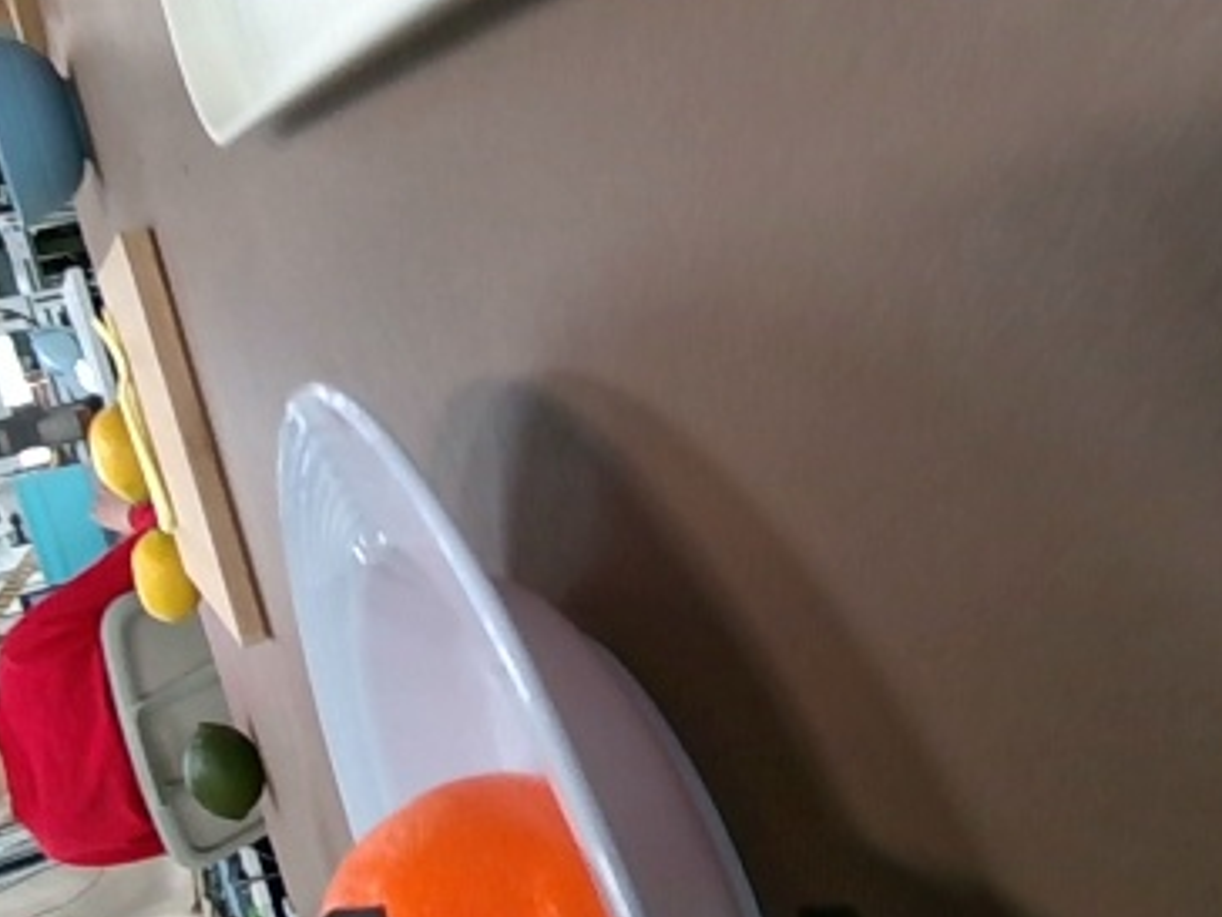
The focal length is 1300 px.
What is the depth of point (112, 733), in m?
1.799
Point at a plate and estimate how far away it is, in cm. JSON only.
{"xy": [448, 673], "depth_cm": 27.2}
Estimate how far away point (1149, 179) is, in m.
0.096
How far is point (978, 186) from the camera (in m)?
0.112
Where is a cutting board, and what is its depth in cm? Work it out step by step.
Pixel: (135, 283)
Endpoints: (119, 235), (238, 641)
Apparent size = sqrt((238 - 119)^2 + (641 - 235)^2) = 423 px
True size: about 23.4 cm
Depth = focal length * true size / apparent size = 1300 * 23.4 / 423 = 71.9 cm
